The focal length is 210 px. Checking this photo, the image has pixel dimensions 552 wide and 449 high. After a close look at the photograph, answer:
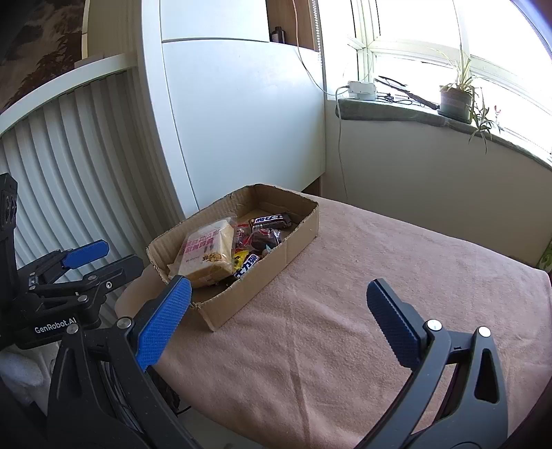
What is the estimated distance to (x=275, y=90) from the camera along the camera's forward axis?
19.58 inches

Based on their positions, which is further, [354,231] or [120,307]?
[354,231]

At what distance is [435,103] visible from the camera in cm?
72.3

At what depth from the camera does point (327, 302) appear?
25.3 centimetres

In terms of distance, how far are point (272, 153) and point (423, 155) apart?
0.52m

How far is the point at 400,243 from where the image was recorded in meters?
0.32

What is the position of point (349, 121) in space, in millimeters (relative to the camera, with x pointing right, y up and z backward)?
(270, 360, -697)

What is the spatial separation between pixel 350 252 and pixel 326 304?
0.10m

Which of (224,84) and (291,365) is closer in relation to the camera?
(291,365)

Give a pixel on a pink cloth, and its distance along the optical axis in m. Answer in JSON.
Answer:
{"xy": [345, 276], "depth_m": 0.285}

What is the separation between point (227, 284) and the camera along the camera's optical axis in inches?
10.63

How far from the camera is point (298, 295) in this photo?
0.27m

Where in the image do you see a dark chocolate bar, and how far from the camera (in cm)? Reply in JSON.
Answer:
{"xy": [271, 220], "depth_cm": 36.4}

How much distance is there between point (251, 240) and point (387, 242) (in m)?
0.23

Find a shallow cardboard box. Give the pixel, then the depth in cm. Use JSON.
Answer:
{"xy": [276, 269], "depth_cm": 27.8}

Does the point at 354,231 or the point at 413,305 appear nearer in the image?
the point at 413,305

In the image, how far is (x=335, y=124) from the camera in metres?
0.74

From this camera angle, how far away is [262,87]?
0.46m

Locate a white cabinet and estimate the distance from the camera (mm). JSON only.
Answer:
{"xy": [242, 114], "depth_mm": 441}

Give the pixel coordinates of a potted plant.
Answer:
[455,102]

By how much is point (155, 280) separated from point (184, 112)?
0.978 ft

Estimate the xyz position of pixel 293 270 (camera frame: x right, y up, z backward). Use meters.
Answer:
(0.025, -0.076, -0.305)
